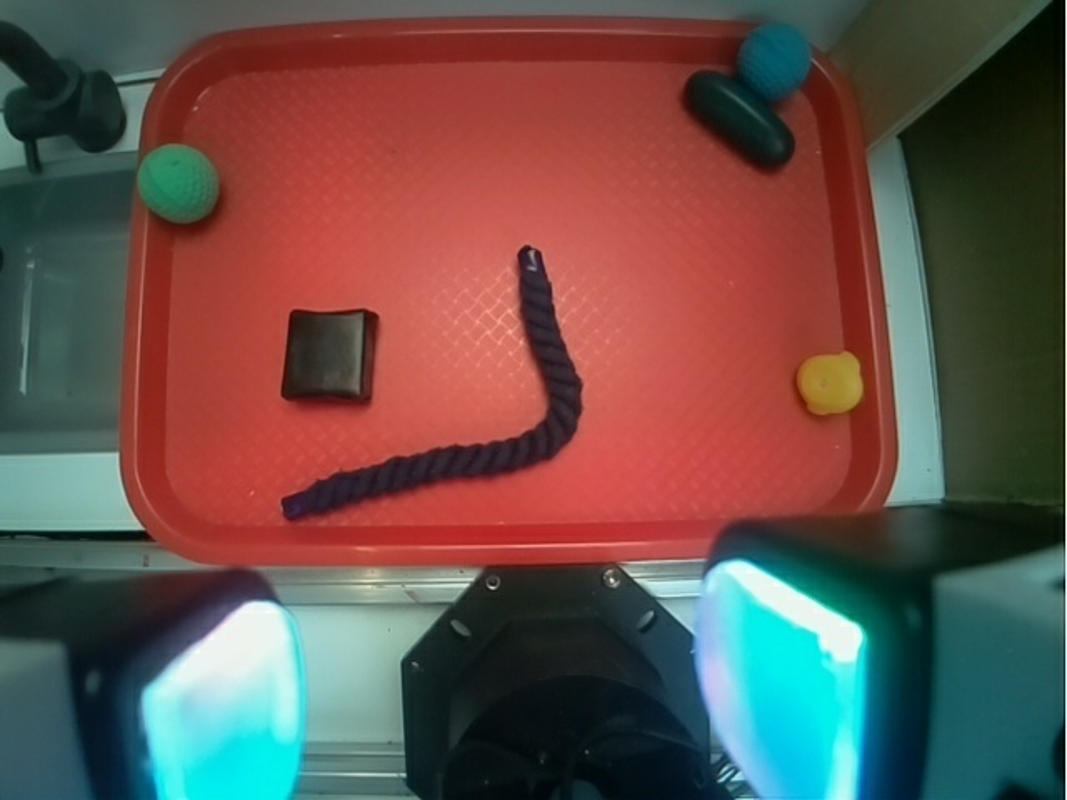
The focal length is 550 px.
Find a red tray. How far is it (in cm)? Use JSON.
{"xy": [502, 67], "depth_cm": 30.9}
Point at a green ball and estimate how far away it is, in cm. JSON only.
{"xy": [177, 180], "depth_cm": 26.7}
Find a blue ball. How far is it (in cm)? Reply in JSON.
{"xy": [774, 60], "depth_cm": 29.1}
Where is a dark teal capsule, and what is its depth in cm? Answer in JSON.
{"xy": [741, 119], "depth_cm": 29.7}
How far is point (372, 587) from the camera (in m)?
0.29
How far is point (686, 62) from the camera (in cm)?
31.2
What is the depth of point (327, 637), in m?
0.28
